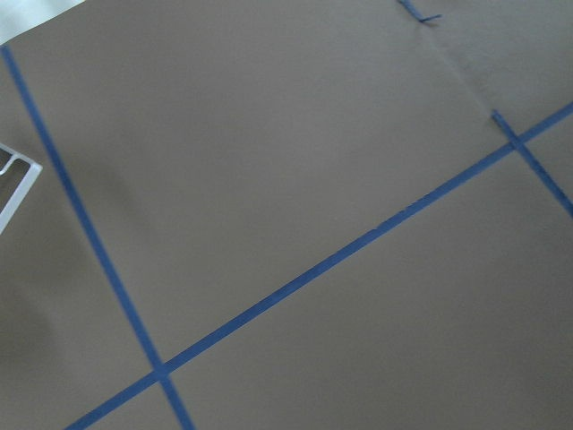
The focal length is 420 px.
### Compare the point at 314,392 with the point at 122,71: which one is closer to the camera?
The point at 314,392 is the nearer one.

### Which sits further from the lens, the point at 531,338 or the point at 108,139?
My answer is the point at 108,139.

### From where this photo was taken, how far away is the point at 179,312 in centimeters?
38.4 cm.

### Estimate, in the real 3D scene, the distance from the point at 179,312 to the point at 314,392. I need it in centimeters.
About 14.1 cm apart.

### Report the depth value at the point at 416,238. I need it in centimeters.
The point at 416,238 sits about 39.3 cm away.

